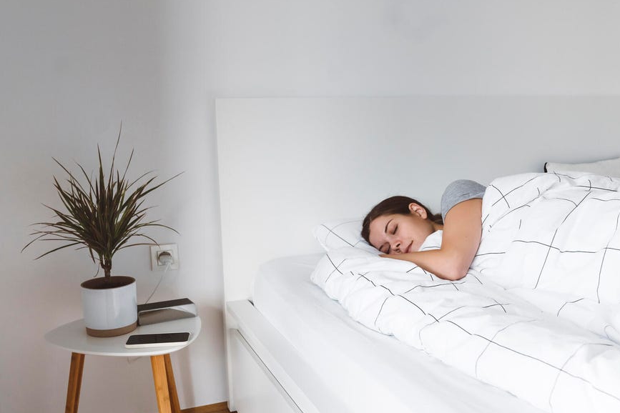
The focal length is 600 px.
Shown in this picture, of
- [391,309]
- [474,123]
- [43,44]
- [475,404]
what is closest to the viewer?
[475,404]

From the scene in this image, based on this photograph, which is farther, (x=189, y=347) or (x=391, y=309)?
(x=189, y=347)

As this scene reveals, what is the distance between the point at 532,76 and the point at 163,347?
5.98 feet

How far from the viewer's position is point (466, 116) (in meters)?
2.31

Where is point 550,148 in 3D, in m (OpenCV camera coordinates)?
(0.99, -0.24, 2.45)

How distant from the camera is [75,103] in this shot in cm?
191

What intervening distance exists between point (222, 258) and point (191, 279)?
0.13 metres

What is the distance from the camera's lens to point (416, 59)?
2286 mm

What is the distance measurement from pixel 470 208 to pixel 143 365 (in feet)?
3.97

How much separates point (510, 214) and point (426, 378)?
652mm

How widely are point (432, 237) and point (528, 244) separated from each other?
330 mm

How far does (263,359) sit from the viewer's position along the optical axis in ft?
5.53

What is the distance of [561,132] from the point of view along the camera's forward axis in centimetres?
247

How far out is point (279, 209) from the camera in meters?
2.10

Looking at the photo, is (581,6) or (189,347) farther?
(581,6)

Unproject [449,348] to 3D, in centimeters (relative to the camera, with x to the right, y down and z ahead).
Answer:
(27, 27, 114)

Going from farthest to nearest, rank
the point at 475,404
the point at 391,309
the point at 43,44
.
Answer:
the point at 43,44
the point at 391,309
the point at 475,404

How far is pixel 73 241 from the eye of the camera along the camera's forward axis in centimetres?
182

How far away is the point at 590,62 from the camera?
8.51 ft

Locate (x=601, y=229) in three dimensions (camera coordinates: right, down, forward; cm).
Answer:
(66, 5, 133)

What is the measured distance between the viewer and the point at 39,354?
6.36ft

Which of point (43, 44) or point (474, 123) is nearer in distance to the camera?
point (43, 44)

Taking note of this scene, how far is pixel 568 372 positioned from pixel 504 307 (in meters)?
0.35
